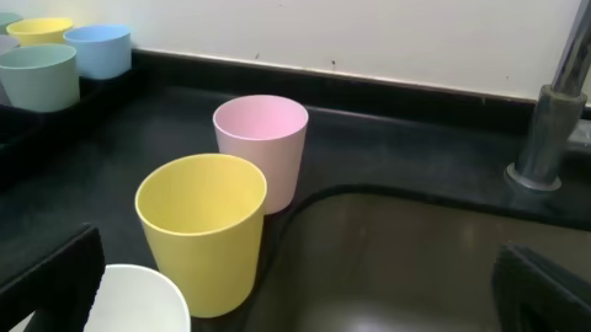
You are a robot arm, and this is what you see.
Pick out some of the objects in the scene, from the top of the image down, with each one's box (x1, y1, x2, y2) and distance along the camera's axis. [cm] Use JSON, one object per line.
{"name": "yellow cup", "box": [6, 17, 73, 45], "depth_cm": 53.9}
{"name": "blue cup", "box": [64, 25, 132, 80], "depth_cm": 48.5}
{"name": "pink cup", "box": [213, 96, 309, 214], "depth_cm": 36.6}
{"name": "yellow cup", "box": [135, 154, 267, 317], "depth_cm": 28.8}

